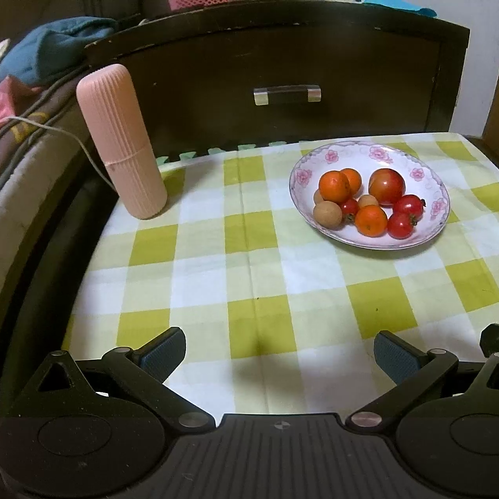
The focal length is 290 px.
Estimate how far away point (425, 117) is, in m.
0.39
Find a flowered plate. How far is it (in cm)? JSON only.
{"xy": [364, 156], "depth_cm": 35.8}
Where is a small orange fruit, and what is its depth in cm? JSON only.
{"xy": [333, 183], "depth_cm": 27.4}
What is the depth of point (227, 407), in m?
0.21
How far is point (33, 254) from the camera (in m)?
0.23
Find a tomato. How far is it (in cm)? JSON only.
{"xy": [385, 186], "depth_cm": 29.6}
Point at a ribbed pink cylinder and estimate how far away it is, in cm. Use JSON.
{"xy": [106, 96], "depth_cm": 20.3}
